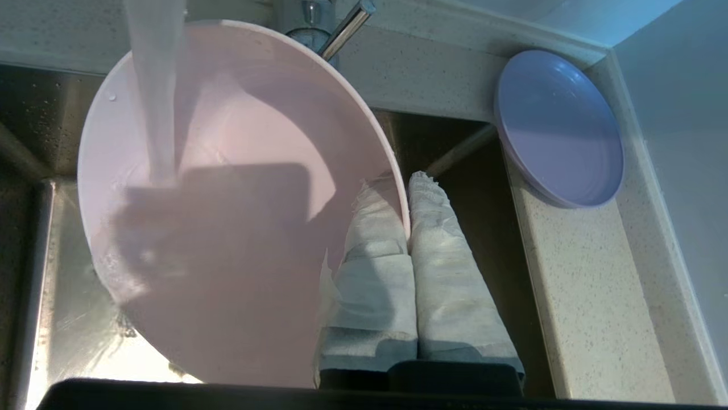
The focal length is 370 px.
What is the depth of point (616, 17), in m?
0.455
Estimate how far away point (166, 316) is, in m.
0.137
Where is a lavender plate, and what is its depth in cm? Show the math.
Pixel: (560, 125)
Endpoints: (510, 60), (608, 202)
Span in the image = sqrt((608 - 510)^2 + (202 - 60)^2) = 173 px
Real span: about 20.6 cm
Depth = focal length * real span / span in the image = 370 * 20.6 / 173 = 44.1 cm
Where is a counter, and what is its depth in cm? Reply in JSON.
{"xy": [586, 273], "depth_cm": 42.5}
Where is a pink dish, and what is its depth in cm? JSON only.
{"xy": [228, 228], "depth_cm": 15.8}
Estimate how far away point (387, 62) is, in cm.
40.4
